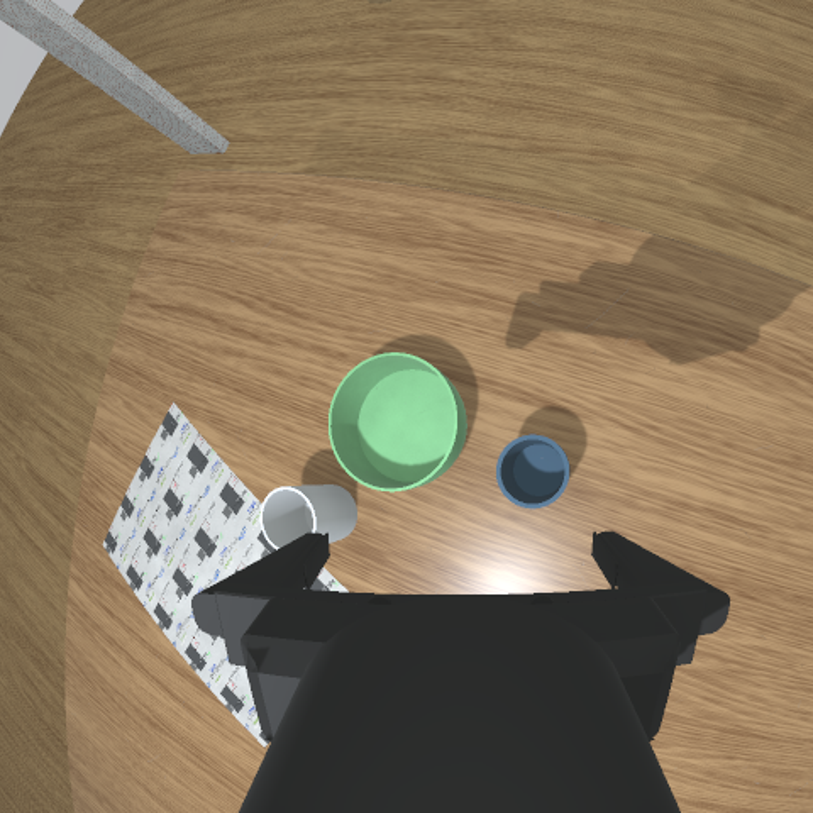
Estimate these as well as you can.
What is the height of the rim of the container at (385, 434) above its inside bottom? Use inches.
1.6 inches
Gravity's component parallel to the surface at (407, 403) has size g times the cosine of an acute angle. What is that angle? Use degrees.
90°
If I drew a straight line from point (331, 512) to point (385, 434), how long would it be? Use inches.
3.0 inches
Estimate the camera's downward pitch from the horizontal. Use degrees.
69°
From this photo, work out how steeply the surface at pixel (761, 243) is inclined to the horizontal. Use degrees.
0°
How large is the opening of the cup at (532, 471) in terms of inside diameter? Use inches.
1.6 inches
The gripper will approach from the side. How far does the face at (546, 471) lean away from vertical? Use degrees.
90°
